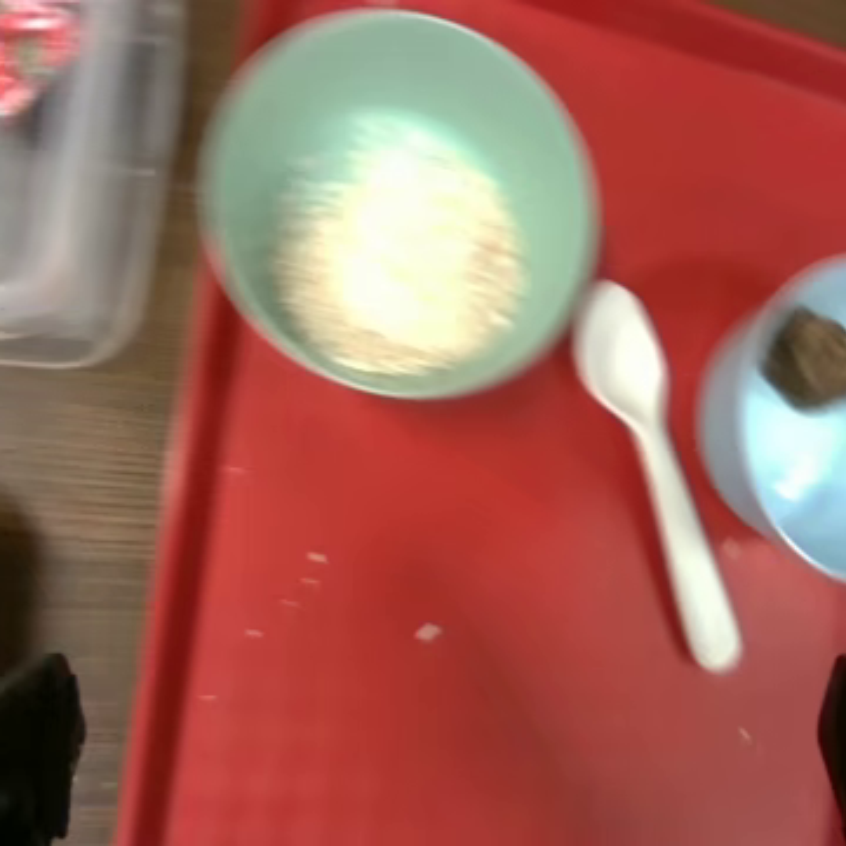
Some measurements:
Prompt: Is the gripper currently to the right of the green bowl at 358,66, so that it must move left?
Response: Yes.

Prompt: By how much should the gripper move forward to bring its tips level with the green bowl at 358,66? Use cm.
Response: 20cm.

